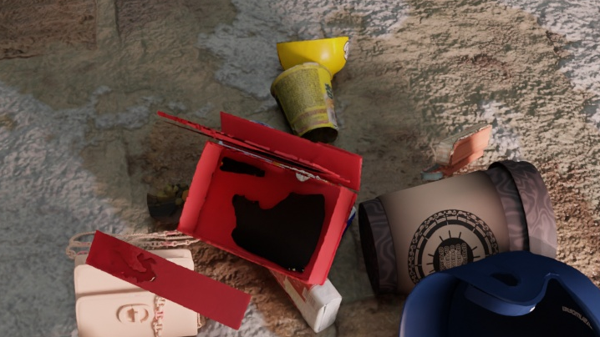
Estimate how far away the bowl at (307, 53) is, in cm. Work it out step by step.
Edge pixels: (278, 57), (347, 51)
True size: about 11.3 cm
Apparent size = sqrt((347 - 278)^2 + (57 - 51)^2) = 69 px
Focal length: about 770 px
Distance = focal length * true size / apparent size = 770 * 11.3 / 69 = 126.1 cm
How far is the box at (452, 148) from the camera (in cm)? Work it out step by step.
Edge pixels: (421, 173), (491, 131)
True size: about 11.9 cm
Apparent size = sqrt((491 - 421)^2 + (173 - 131)^2) = 82 px
Distance = focal length * true size / apparent size = 770 * 11.9 / 82 = 111.7 cm
